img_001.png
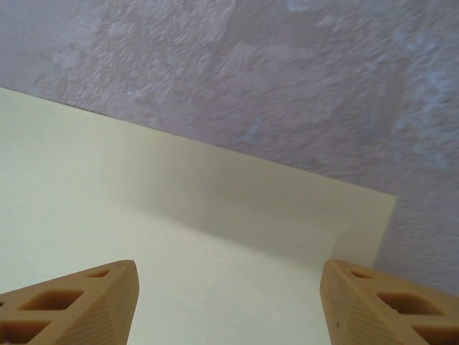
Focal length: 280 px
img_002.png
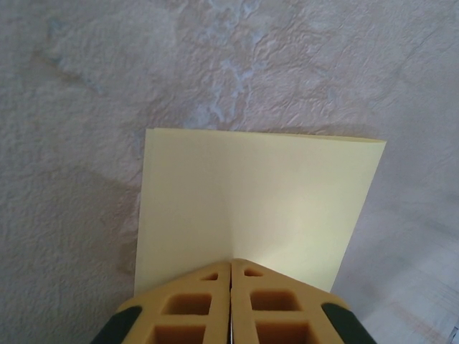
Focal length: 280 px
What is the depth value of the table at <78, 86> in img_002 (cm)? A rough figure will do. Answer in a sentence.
The table at <78, 86> in img_002 sits 5 centimeters from the camera.
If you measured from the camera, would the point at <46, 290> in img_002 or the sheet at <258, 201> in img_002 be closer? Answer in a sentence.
Of the point at <46, 290> in img_002 and the sheet at <258, 201> in img_002, the one in front from the camera's view is the point at <46, 290> in img_002.
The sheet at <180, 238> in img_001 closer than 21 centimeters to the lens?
Yes.
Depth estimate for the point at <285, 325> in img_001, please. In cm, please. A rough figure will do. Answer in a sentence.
The distance from the camera to the point at <285, 325> in img_001 comes out to 10 centimeters.
